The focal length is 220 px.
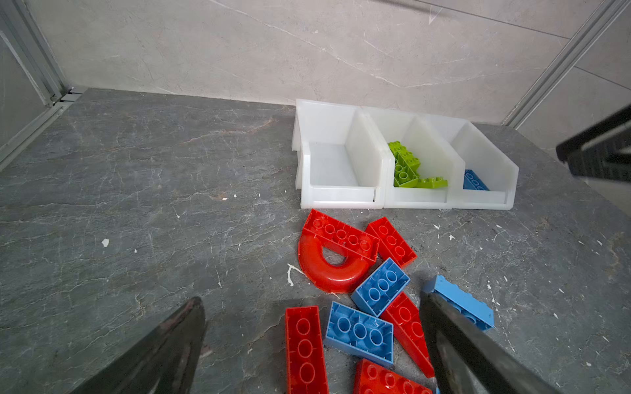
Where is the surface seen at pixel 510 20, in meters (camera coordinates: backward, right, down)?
(-0.526, 0.465, -0.370)

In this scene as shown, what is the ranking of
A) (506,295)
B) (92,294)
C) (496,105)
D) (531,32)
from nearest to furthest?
(92,294)
(506,295)
(531,32)
(496,105)

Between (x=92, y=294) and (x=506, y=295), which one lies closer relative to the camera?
(x=92, y=294)

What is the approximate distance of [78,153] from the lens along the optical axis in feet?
1.030

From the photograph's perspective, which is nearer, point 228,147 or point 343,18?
point 228,147

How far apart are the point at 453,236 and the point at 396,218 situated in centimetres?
9.2

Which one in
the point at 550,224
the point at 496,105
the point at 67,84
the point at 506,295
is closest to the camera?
the point at 506,295

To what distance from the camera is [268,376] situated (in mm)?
195

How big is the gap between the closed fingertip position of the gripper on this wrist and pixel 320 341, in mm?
130

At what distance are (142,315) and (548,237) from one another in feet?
1.949

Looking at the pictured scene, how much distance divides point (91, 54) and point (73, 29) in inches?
1.55

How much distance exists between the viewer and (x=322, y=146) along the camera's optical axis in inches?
16.94

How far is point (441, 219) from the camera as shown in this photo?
14.36 inches

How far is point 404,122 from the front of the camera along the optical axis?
1.412ft

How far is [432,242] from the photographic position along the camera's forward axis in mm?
329

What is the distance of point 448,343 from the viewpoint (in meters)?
0.074

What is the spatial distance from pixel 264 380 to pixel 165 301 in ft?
0.388

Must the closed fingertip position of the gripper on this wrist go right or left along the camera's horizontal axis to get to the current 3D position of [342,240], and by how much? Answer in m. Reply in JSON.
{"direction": "right", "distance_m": 0.035}

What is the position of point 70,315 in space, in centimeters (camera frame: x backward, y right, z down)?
(-19.7, -21.8, 10.8)

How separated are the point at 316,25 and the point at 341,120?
8.25 inches

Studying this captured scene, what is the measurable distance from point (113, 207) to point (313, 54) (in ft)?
1.458

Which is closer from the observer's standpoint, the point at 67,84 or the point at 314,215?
the point at 314,215

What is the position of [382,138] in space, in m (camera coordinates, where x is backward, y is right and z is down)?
(-0.341, 0.102, -0.070)

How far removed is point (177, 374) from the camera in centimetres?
8.2

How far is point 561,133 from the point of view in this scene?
0.630 m

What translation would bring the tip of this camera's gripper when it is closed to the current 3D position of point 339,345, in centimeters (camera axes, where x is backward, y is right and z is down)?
(-11.0, 2.3, 8.7)

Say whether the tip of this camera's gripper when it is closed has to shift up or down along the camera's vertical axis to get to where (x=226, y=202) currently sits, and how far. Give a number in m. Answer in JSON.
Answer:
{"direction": "up", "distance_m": 0.031}
